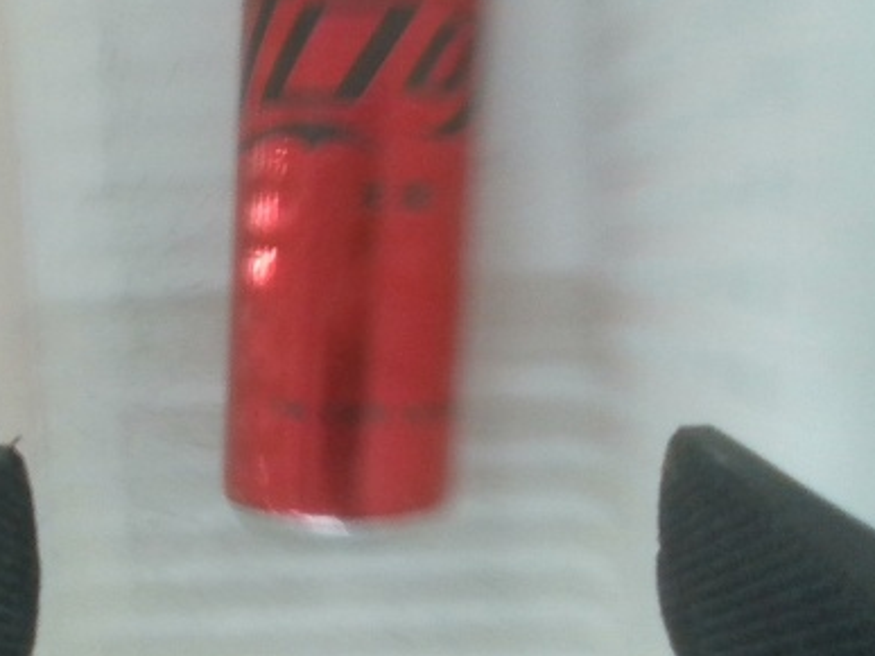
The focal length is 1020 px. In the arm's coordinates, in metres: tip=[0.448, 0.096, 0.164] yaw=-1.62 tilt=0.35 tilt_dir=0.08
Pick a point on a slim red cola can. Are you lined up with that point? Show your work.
Slim red cola can: pixel (385, 311)
Spot straight below the gripper: (356, 395)
Offset right in the picture: about 0.006 m
Offset up in the picture: about 0.016 m
Picture right, in the arm's axes = (cos(yaw), sin(yaw)) = (cos(-1.62), sin(-1.62)) = (-0.049, -0.999)
Picture up, in the arm's axes = (-sin(yaw), cos(yaw)) = (0.999, -0.049)
Move = offset right * picture right + offset up * picture up = 0.006 * (-0.049, -0.999) + 0.016 * (0.999, -0.049) = (0.016, -0.007) m
Goal = tip + move = (0.448, 0.096) + (0.016, -0.007) = (0.464, 0.089) m
Length of the move = sqrt(0.016^2 + (-0.007)^2) = 0.017 m
Lined up (within 0.02 m)? 0.017 < 0.02, so yes
